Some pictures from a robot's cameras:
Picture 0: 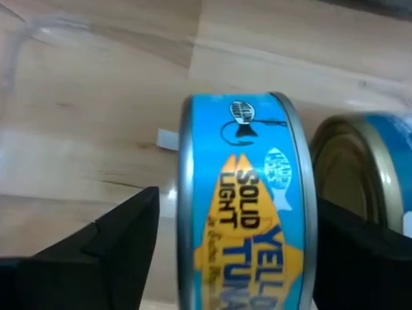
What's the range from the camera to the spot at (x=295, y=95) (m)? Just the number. 0.150
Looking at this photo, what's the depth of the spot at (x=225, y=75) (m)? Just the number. 0.147
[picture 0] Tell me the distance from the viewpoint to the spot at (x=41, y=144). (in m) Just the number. 0.148
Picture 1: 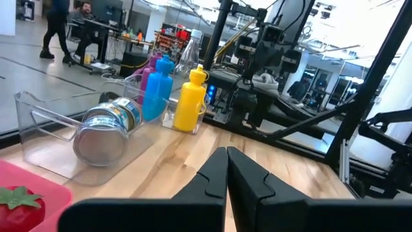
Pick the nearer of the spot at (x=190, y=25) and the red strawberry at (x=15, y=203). red strawberry at (x=15, y=203)
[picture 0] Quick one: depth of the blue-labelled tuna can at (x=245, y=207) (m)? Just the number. 0.068
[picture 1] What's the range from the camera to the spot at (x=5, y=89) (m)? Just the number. 2.450
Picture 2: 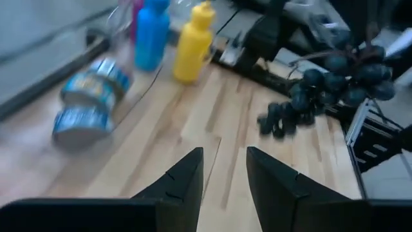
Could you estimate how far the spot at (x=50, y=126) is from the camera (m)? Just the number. 0.366
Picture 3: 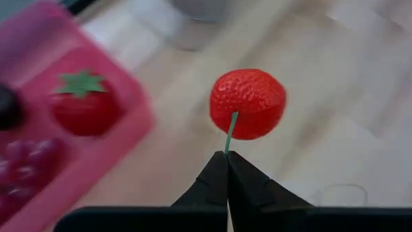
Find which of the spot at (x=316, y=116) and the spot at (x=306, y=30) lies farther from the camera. spot at (x=306, y=30)
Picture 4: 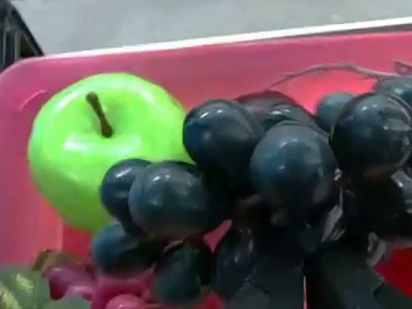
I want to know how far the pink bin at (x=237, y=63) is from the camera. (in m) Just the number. 0.219
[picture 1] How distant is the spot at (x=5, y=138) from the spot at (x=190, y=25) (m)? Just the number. 4.761
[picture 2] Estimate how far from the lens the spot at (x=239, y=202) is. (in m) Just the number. 0.384
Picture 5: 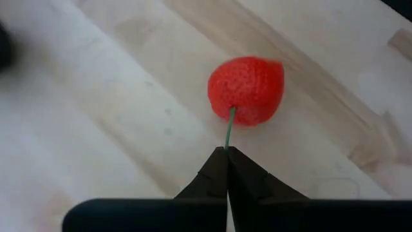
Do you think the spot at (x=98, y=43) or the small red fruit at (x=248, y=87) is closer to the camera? small red fruit at (x=248, y=87)
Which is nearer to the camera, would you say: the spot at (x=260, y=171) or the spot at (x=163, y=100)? spot at (x=260, y=171)
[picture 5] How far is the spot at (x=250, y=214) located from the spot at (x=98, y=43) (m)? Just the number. 0.142
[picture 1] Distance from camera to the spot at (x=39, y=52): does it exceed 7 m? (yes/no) no
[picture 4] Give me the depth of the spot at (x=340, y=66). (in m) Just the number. 0.212
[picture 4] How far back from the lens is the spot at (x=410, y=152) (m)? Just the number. 0.094
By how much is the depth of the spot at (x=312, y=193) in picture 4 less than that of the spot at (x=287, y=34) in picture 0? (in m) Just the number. 0.052
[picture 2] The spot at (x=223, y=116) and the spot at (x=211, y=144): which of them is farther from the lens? spot at (x=223, y=116)
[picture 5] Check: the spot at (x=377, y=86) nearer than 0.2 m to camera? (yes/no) yes
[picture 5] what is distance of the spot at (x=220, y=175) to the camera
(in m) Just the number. 0.073
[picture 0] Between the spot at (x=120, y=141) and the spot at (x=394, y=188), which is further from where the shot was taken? spot at (x=120, y=141)
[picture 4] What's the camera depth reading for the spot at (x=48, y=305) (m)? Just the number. 0.171
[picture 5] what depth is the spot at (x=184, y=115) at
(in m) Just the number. 0.132
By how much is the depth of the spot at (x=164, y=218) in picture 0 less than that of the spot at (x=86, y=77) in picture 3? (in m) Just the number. 0.064
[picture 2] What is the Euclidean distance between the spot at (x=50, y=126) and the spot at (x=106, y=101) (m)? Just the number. 0.114
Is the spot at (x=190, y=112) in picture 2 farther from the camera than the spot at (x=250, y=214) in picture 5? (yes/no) yes
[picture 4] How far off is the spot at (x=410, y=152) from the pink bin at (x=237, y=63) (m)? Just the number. 0.137
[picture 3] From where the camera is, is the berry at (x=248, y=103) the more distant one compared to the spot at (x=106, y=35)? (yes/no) no
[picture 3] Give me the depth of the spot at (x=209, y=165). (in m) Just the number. 0.088
